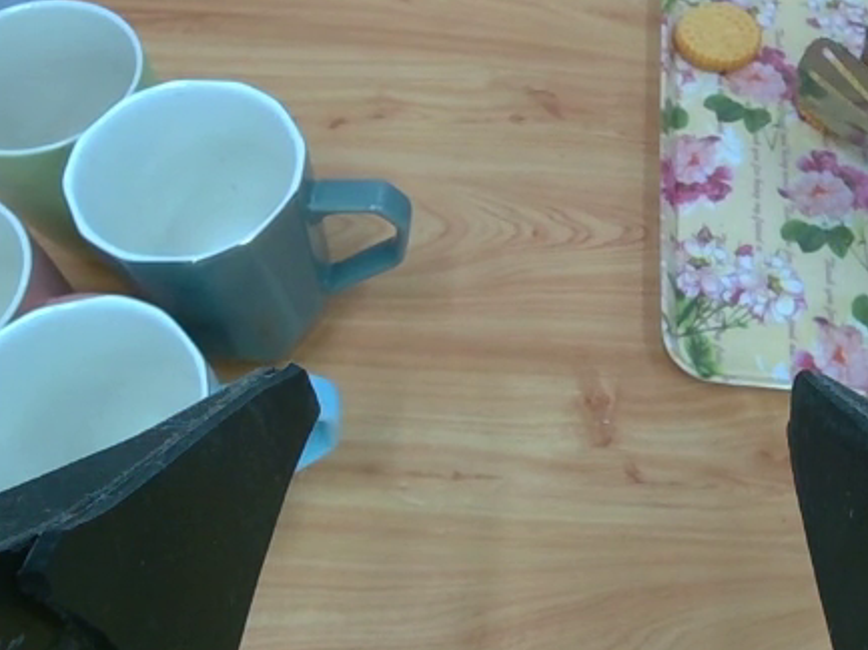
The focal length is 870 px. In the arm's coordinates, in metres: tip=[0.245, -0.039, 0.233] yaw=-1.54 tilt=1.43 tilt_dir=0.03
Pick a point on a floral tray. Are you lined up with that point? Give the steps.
Floral tray: pixel (828, 277)
Going straight down, the gripper lands at: (523, 625)
Error right in the image: about 0.146 m
Error up in the image: about 0.163 m
Image right, in the arm's axes = (cos(yaw), sin(yaw)) = (cos(-1.54), sin(-1.54)) = (0.031, -1.000)
Image up, in the arm's axes = (-sin(yaw), cos(yaw)) = (1.000, 0.031)
Move = error right * image right + error up * image up = 0.146 * (0.031, -1.000) + 0.163 * (1.000, 0.031) = (0.168, -0.141) m
Goal = tip + move = (0.245, -0.039) + (0.168, -0.141) = (0.413, -0.180) m
Length of the move = sqrt(0.168^2 + (-0.141)^2) = 0.219 m
Lined up (within 0.02 m)? 0.219 >= 0.02, so no
